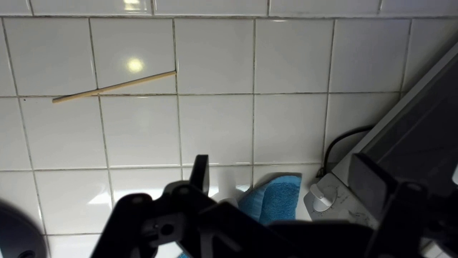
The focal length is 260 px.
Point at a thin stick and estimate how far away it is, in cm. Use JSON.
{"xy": [114, 87], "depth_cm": 37.5}
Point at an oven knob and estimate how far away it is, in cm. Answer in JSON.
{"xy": [322, 198], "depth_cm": 34.4}
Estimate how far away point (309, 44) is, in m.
0.375
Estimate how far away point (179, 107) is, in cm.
38.7
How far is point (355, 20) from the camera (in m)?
0.370
